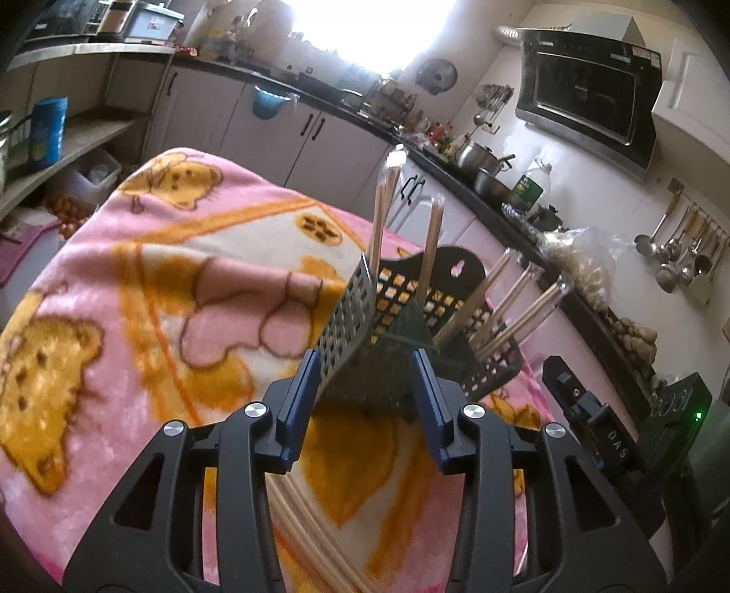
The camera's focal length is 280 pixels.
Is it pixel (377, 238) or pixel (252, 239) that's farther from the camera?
Pixel (252, 239).
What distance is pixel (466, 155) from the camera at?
120.2cm.
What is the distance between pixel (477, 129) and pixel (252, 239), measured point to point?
183.8cm.
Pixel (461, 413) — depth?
7.5cm.
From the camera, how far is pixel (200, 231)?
31.3cm.
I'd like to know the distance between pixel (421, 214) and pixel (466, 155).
48.9cm.
